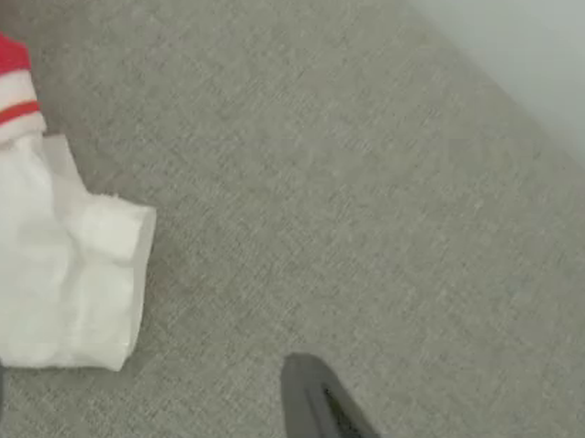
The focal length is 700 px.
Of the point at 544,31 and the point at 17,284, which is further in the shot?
the point at 544,31

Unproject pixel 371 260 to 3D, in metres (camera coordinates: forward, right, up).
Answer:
(0.276, 0.028, -0.016)

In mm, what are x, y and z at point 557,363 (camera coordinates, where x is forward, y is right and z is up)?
(300, 102, -58)

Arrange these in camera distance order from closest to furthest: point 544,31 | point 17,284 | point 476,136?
point 17,284 → point 476,136 → point 544,31

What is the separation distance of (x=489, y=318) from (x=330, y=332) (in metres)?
0.07

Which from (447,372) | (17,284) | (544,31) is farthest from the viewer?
(544,31)

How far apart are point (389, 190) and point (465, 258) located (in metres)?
0.04

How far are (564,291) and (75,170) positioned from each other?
210mm

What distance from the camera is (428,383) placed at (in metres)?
0.26

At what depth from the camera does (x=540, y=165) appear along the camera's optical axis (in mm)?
350

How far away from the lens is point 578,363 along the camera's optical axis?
30.6 centimetres

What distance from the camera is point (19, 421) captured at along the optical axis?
0.623 ft

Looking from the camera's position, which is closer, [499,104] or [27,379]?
[27,379]

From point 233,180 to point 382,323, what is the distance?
0.07 metres

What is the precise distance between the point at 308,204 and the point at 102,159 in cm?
8.0

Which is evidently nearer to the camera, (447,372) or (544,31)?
(447,372)

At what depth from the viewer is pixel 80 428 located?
0.648 ft

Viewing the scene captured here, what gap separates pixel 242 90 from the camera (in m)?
0.28

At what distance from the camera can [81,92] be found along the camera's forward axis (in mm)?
244

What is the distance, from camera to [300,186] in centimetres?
27.3

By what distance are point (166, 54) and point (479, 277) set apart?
0.15 m

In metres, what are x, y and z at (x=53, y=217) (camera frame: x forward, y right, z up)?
(0.192, -0.068, 0.001)

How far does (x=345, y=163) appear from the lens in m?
0.29
